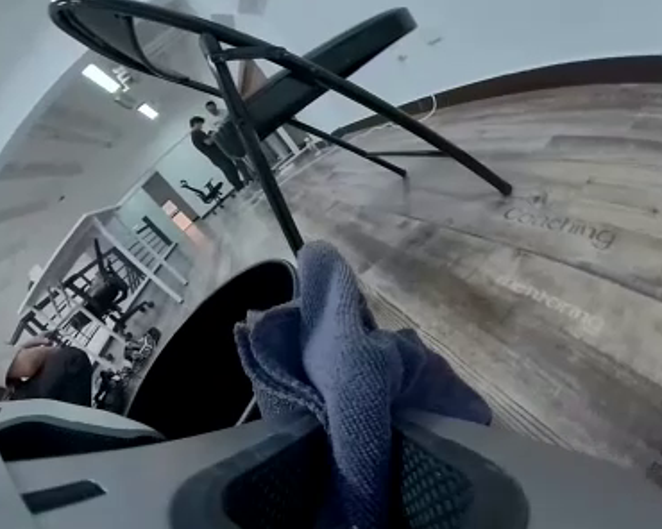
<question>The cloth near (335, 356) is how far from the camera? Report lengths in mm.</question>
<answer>80 mm</answer>
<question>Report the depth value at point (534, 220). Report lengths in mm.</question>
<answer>396 mm</answer>
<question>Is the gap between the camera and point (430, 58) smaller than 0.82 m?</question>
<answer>No</answer>
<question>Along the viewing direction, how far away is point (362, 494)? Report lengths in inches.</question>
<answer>2.8 in</answer>
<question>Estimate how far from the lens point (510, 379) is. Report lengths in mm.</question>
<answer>258 mm</answer>
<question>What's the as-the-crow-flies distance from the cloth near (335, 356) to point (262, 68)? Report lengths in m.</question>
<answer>3.152 m</answer>
